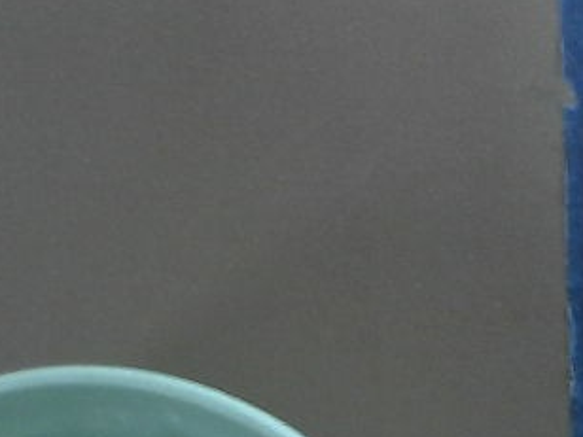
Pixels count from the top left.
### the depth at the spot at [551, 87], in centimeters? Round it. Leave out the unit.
20

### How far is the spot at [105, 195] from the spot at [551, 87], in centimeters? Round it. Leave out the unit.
11

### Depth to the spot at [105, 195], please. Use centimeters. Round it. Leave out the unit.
21

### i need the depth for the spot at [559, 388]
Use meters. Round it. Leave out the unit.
0.19

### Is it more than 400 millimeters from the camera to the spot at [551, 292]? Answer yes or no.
No.

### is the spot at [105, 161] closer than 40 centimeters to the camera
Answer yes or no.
Yes.

